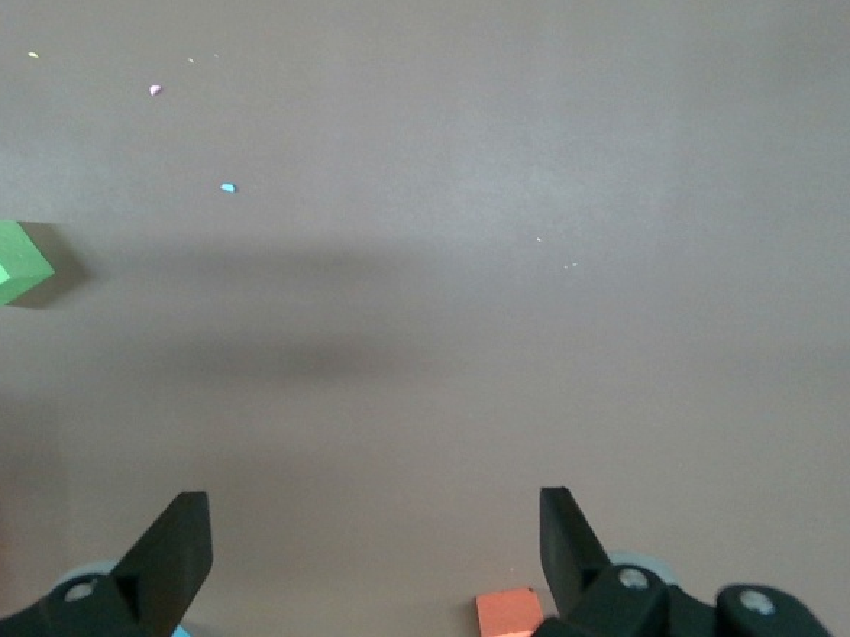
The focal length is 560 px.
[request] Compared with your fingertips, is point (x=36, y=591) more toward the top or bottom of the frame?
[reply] bottom
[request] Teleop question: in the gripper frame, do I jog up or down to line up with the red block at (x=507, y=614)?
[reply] down
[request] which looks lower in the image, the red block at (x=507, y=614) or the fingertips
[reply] the red block at (x=507, y=614)
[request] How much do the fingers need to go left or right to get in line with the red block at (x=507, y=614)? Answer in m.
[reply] 0.103 m to the right
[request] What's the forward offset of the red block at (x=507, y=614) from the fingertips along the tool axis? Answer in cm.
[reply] 33.1 cm
